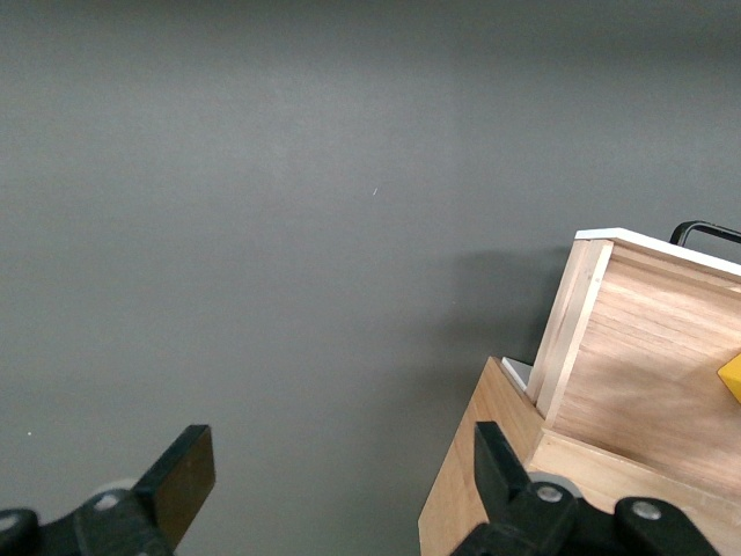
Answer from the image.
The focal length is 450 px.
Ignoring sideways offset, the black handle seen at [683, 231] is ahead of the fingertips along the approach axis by 28 centimetres.
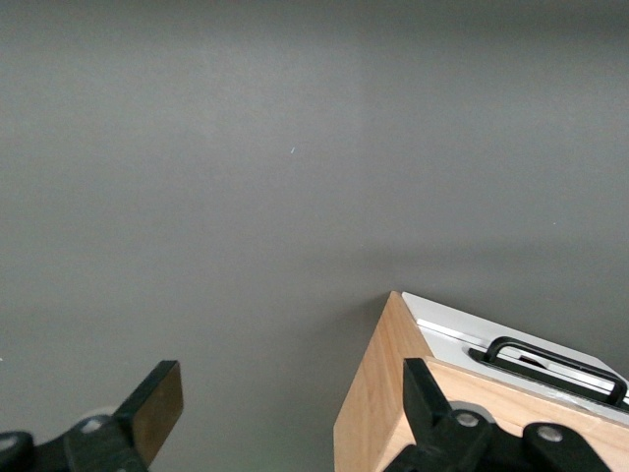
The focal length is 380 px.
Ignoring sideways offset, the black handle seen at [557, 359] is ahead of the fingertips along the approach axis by 25 centimetres.
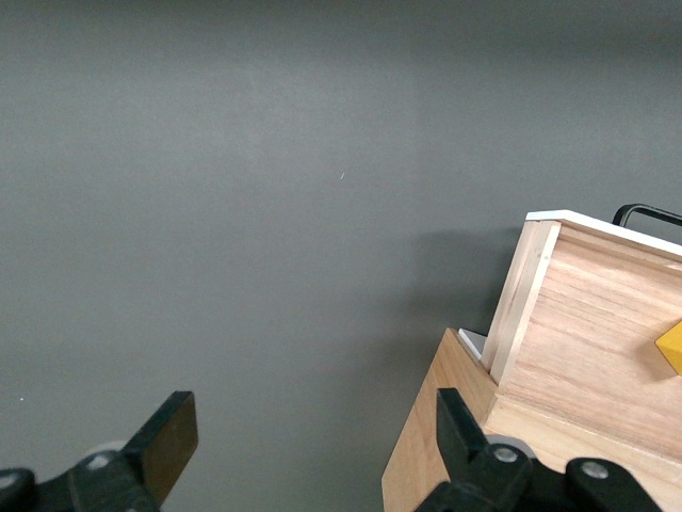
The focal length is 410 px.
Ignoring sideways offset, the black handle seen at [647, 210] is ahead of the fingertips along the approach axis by 28 centimetres.
